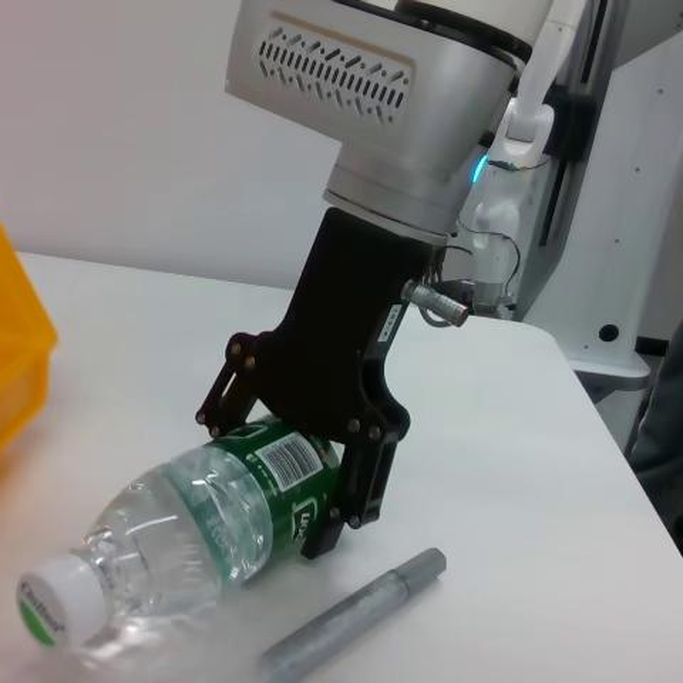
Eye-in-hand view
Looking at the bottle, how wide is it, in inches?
2.1
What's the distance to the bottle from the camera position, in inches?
12.3
